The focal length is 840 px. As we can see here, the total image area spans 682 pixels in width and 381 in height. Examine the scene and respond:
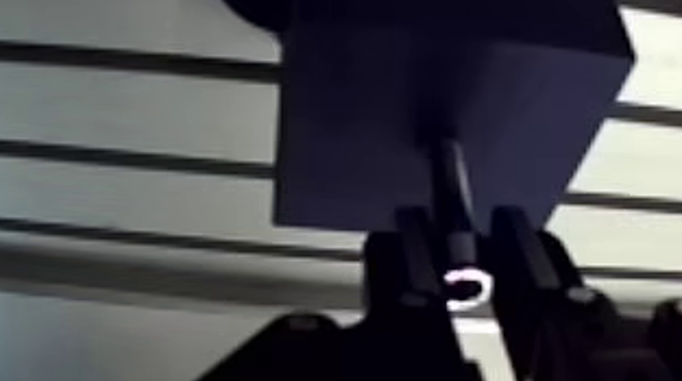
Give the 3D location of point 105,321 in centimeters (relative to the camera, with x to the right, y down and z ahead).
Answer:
(-10.8, 6.1, 37.4)

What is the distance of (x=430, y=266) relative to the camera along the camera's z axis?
15.2 cm

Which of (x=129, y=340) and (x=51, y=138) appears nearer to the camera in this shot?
(x=51, y=138)

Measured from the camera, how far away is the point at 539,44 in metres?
0.17

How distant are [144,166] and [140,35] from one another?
0.07 meters

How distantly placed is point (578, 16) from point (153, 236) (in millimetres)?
227

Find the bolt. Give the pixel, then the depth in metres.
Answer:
[454,188], 0.184 metres

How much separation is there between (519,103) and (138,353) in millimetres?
275

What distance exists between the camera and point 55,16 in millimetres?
254

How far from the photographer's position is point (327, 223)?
218mm

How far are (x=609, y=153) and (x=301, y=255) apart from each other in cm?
13.6

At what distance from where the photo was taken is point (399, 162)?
19.9 centimetres

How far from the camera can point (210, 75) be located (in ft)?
0.91

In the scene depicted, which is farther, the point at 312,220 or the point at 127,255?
the point at 127,255

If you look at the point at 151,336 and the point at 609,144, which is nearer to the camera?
the point at 609,144

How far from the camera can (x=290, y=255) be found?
357 mm

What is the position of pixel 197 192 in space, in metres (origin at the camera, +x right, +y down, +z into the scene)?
(-0.056, 0.001, 0.323)

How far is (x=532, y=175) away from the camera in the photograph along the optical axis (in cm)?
20.3
